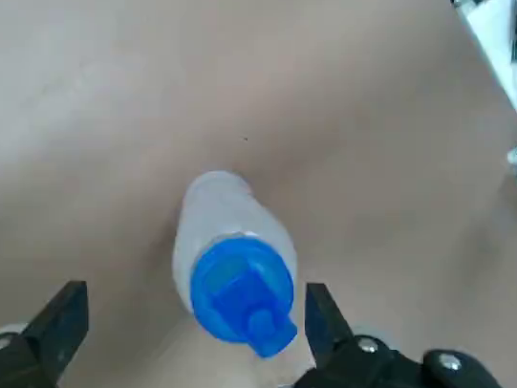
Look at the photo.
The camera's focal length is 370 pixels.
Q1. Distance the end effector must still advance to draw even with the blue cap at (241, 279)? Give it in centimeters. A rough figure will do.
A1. 6 cm

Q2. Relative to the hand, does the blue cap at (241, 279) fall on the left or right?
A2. Right

